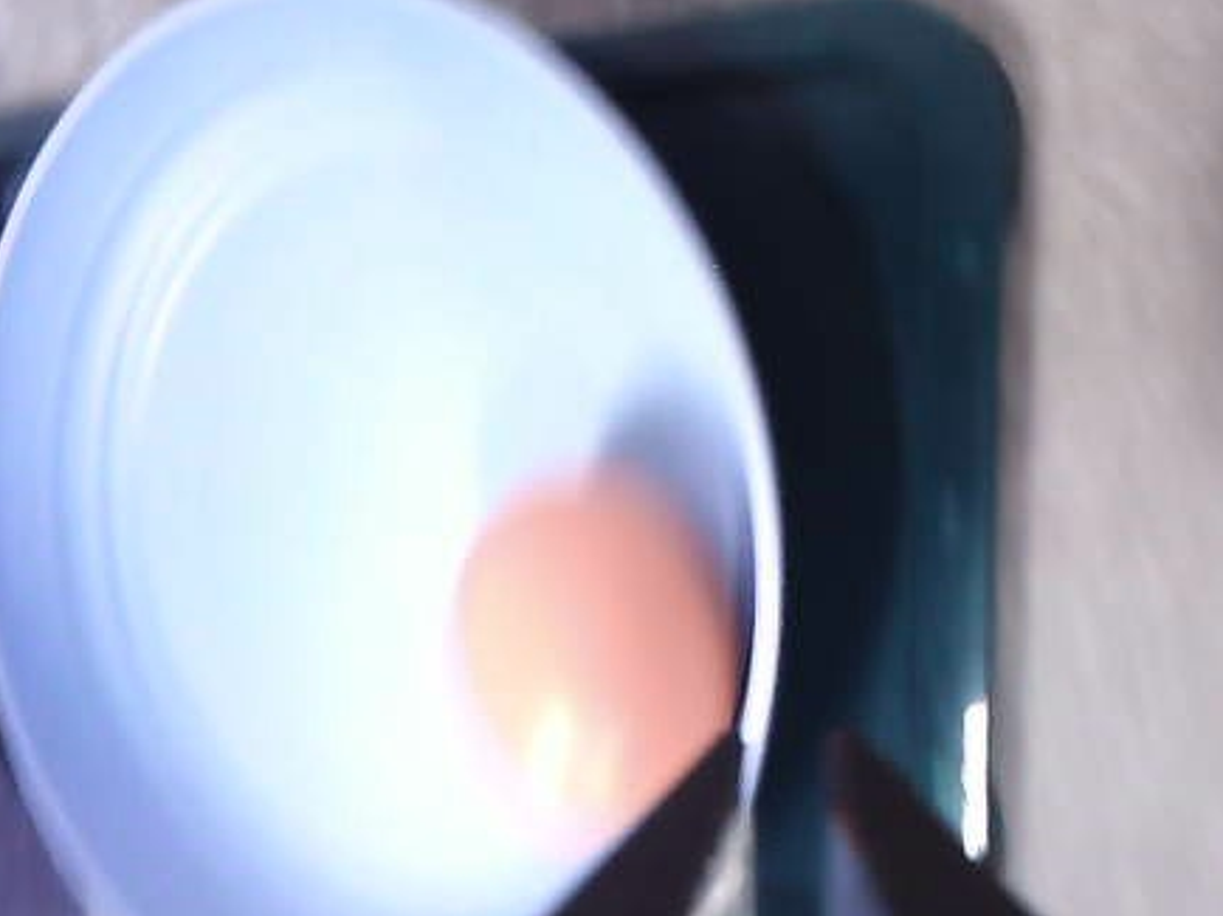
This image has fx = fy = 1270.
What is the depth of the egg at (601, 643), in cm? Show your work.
Physical span ≈ 4.3 cm
Edges: (482, 713), (716, 577)
Span in pixels = sqrt((716 - 482)^2 + (713 - 577)^2) = 271 px
Distance from the camera = focal length * physical span / span in pixels = 1270 * 4.3 / 271 = 20.2 cm
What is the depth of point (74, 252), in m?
0.26
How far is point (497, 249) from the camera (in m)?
0.22
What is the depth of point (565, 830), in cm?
20.6
